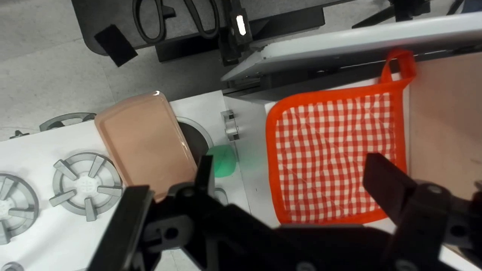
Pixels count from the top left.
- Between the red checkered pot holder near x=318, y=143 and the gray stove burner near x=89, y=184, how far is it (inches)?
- 20.3 inches.
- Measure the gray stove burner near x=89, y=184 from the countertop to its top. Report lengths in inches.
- 0.7 inches.
